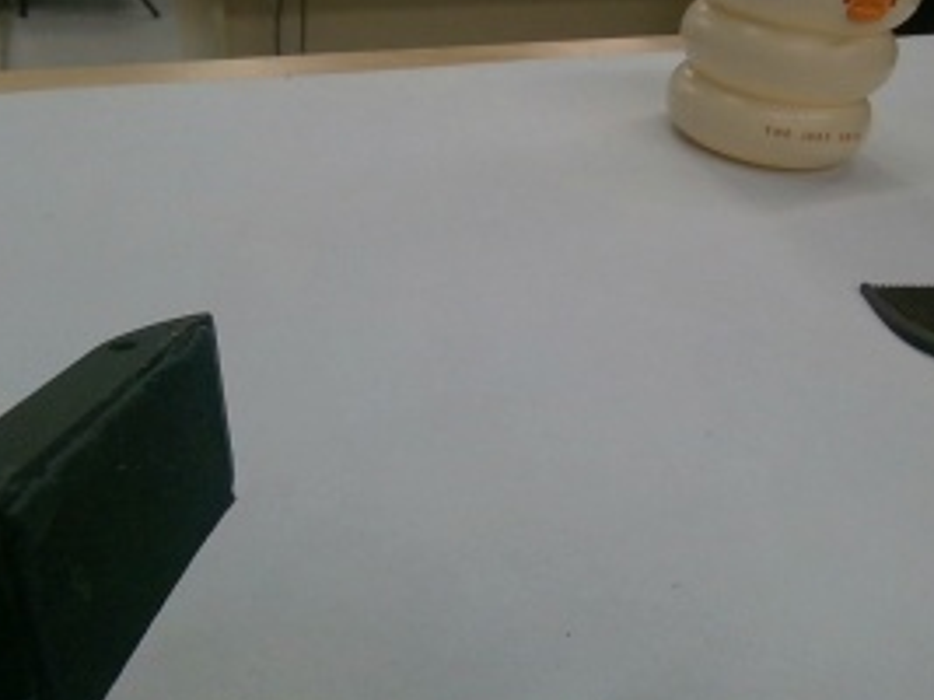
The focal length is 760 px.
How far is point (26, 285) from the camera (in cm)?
23.4
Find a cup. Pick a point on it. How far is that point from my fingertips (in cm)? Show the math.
Where the fingertips would meet: at (582, 379), depth ≈ 11.4 cm
Cup: at (788, 43), depth ≈ 33.6 cm
Forward = object depth − fingertip depth = 33.6 − 11.4 = 22.2 cm
Right of the fingertips ≈ 11.1 cm
Down from the fingertips ≈ -13.4 cm
Straight-line distance = √(forward² + right² + down²) = √(22.2² + 11.1² + (-13.4)²) = 28.2 cm
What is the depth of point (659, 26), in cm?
189.4
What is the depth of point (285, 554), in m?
0.163
